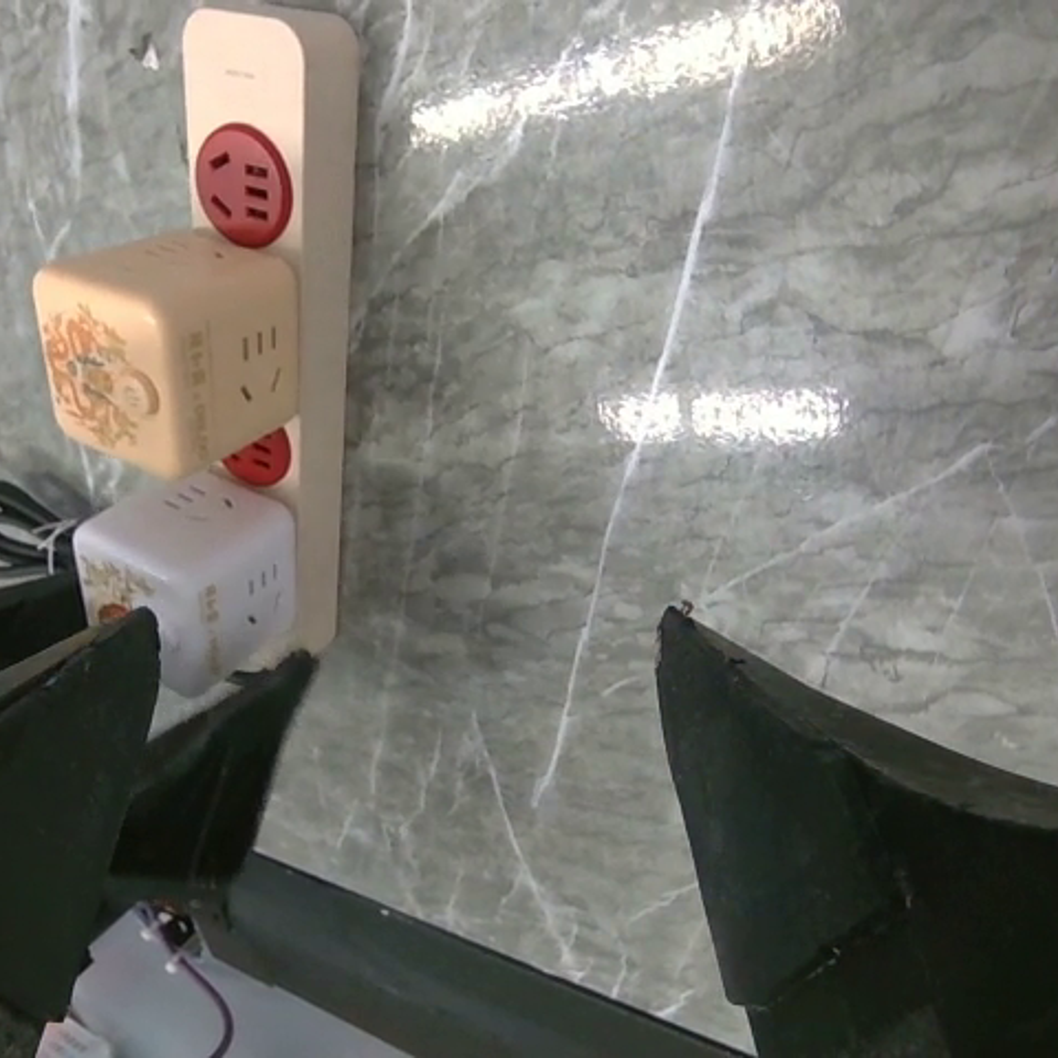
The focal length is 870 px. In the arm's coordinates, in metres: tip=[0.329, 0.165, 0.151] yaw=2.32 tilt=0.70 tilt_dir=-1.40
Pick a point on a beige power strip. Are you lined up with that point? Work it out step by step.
Beige power strip: pixel (272, 71)
Going straight down, the gripper lands at: (700, 394)
Gap right in the picture ≈ -0.127 m
Gap up in the picture ≈ 0.082 m
Picture right, in the arm's axes = (cos(yaw), sin(yaw)) = (cos(2.32), sin(2.32)) = (-0.681, 0.732)
Picture up, in the arm's axes = (-sin(yaw), cos(yaw)) = (-0.732, -0.681)
Move = gap right * picture right + gap up * picture up = -0.127 * (-0.681, 0.732) + 0.082 * (-0.732, -0.681) = (0.026, -0.149) m
Target = tip + move = (0.329, 0.165) + (0.026, -0.149) = (0.355, 0.016) m
Distance to move = sqrt(0.026^2 + (-0.149)^2) = 0.151 m
Lined up (within 0.02 m)? 0.151 >= 0.02, so no
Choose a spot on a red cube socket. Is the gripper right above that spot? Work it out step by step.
Red cube socket: pixel (243, 175)
Going straight down, the gripper lands at: (700, 394)
Gap right in the picture ≈ -0.141 m
Gap up in the picture ≈ 0.053 m
Picture right, in the arm's axes = (cos(yaw), sin(yaw)) = (cos(2.32), sin(2.32)) = (-0.681, 0.732)
Picture up, in the arm's axes = (-sin(yaw), cos(yaw)) = (-0.732, -0.681)
Move = gap right * picture right + gap up * picture up = -0.141 * (-0.681, 0.732) + 0.053 * (-0.732, -0.681) = (0.057, -0.139) m
Target = tip + move = (0.329, 0.165) + (0.057, -0.139) = (0.386, 0.026) m
Distance to move = sqrt(0.057^2 + (-0.139)^2) = 0.150 m
Lined up (within 0.02 m)? 0.150 >= 0.02, so no
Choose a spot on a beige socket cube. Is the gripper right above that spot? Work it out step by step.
Beige socket cube: pixel (168, 331)
Going straight down, the gripper lands at: (700, 394)
Gap right in the picture ≈ -0.117 m
Gap up in the picture ≈ 0.021 m
Picture right, in the arm's axes = (cos(yaw), sin(yaw)) = (cos(2.32), sin(2.32)) = (-0.681, 0.732)
Picture up, in the arm's axes = (-sin(yaw), cos(yaw)) = (-0.732, -0.681)
Move = gap right * picture right + gap up * picture up = -0.117 * (-0.681, 0.732) + 0.021 * (-0.732, -0.681) = (0.064, -0.100) m
Target = tip + move = (0.329, 0.165) + (0.064, -0.100) = (0.393, 0.065) m
Distance to move = sqrt(0.064^2 + (-0.100)^2) = 0.119 m
Lined up (within 0.02 m)? 0.119 >= 0.02, so no
